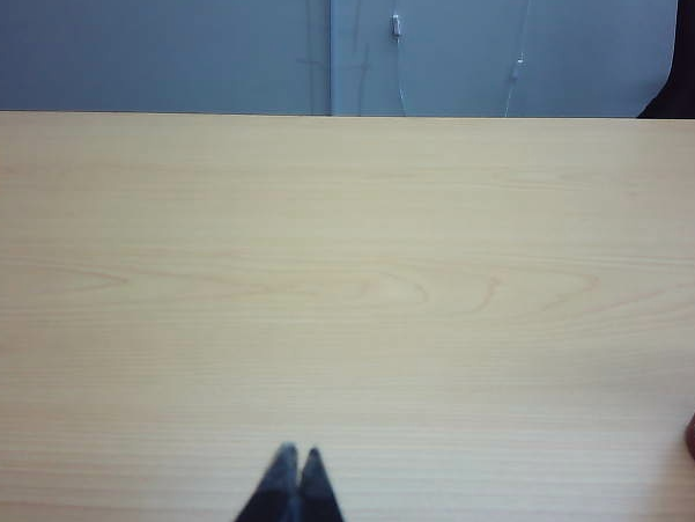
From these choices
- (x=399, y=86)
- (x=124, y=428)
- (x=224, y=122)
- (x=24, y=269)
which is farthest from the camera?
(x=399, y=86)

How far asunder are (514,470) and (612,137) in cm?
53.5

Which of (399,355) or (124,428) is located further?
(399,355)

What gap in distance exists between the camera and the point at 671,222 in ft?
1.53

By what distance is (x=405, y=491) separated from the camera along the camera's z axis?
0.25 m

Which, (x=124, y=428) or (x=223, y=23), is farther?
(x=223, y=23)

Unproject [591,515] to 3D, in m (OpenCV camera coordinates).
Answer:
(0.109, 0.114, 0.236)

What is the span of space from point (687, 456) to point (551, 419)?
0.07m

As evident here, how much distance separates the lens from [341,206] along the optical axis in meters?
0.49

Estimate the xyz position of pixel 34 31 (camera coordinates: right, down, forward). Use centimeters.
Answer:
(-105.7, -77.3, 177.8)

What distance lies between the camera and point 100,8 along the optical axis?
1759 mm

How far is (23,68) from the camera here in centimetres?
183.7

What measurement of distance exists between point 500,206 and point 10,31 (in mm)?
1947

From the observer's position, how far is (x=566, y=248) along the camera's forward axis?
43.0 cm

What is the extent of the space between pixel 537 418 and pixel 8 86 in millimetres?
2166

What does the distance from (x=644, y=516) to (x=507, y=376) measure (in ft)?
0.31

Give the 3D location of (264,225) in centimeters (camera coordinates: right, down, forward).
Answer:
(-7.3, -3.2, 46.2)

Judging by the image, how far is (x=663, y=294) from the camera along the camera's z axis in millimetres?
377

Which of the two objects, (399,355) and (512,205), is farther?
(512,205)

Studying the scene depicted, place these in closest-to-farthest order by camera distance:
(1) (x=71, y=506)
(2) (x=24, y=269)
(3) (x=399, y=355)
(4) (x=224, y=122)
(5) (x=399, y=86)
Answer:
(1) (x=71, y=506) < (3) (x=399, y=355) < (2) (x=24, y=269) < (4) (x=224, y=122) < (5) (x=399, y=86)

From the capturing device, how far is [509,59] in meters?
1.91

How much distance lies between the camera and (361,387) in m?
0.30

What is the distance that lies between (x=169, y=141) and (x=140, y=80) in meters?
1.45
